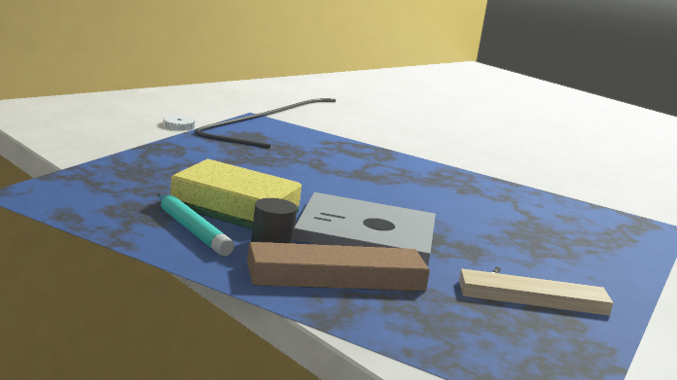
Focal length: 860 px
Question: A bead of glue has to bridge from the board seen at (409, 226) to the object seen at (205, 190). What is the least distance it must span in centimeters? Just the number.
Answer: 0.8

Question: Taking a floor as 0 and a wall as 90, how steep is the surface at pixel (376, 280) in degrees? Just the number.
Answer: 90

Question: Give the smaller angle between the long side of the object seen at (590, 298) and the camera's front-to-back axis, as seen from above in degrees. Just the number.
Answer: 88

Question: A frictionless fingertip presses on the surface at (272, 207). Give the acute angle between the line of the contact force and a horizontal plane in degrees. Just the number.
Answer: 89

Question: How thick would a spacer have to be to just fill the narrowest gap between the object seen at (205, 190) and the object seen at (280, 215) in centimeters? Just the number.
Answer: 0.7

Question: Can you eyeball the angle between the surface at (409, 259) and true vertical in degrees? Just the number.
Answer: 90

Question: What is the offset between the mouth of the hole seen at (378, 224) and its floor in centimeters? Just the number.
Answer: 1.0

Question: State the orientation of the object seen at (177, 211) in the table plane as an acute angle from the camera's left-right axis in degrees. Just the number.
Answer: 53

